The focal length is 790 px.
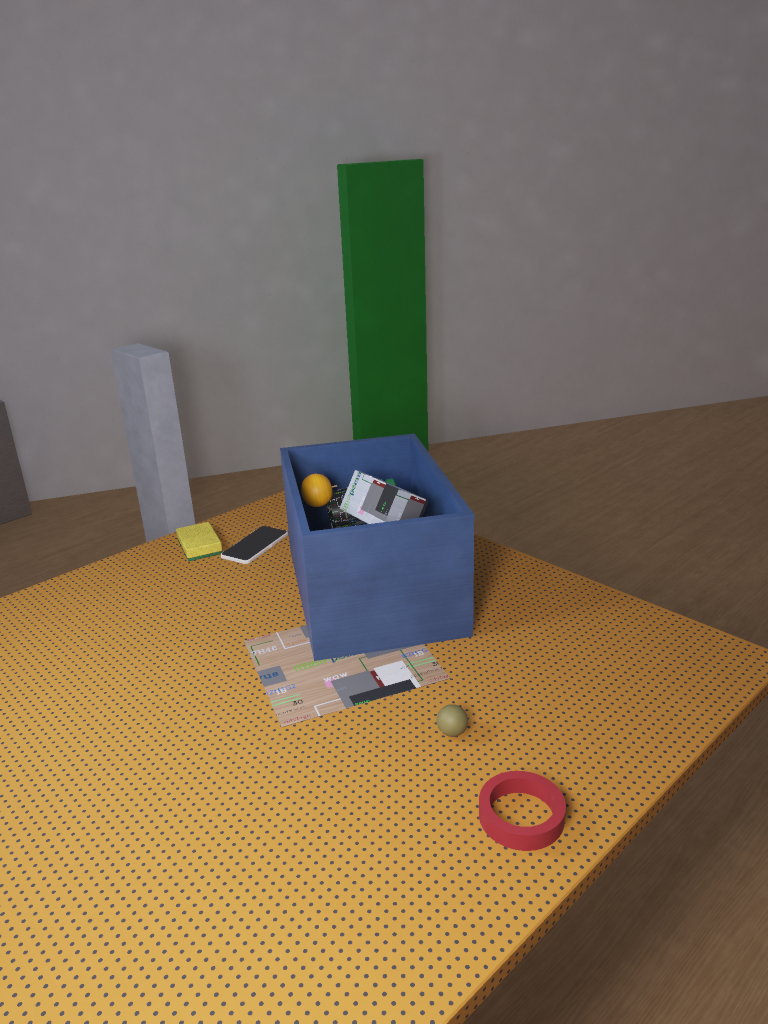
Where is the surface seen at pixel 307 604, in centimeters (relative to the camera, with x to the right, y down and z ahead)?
(-11.9, 14.4, 124.1)

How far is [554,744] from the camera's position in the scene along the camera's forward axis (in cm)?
105.8

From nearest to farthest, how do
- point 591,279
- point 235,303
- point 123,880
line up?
1. point 123,880
2. point 235,303
3. point 591,279

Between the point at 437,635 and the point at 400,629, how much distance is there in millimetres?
64

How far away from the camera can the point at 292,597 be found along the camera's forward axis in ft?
4.68

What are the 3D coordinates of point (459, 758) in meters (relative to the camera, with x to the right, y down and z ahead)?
(0.099, 0.323, 1.041)

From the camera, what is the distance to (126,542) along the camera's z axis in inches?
130.31

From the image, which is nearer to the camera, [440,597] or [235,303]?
[440,597]

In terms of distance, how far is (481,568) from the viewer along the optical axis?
4.905ft

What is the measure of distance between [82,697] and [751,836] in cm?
151.0

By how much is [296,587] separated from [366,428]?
2.14 meters

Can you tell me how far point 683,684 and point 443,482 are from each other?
1.569ft

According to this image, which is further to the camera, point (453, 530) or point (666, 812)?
point (666, 812)

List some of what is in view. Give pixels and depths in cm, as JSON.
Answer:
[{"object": "ball", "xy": [452, 720], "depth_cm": 105.6}]

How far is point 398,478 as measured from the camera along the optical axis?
1555mm

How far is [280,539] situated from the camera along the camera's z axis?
5.345ft

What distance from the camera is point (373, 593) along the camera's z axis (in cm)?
121.9

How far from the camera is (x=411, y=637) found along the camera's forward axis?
1.27 m
